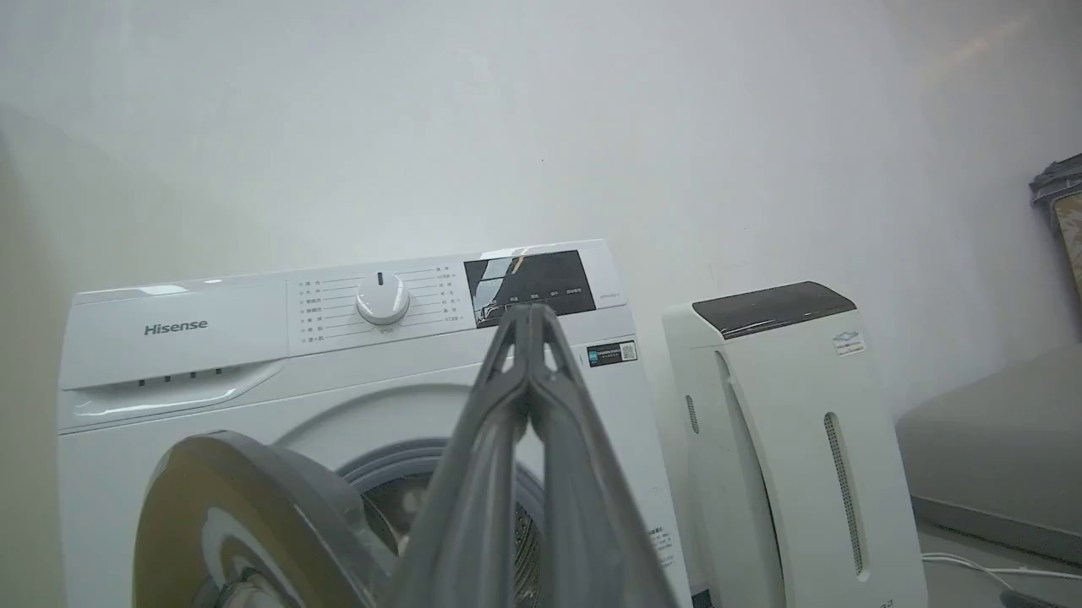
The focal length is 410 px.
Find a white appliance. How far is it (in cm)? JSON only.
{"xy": [786, 438], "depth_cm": 72.4}
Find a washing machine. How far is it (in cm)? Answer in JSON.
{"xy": [211, 339], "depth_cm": 40.8}
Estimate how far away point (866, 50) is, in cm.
140.5
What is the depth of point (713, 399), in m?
0.83
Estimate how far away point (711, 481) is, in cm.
87.7
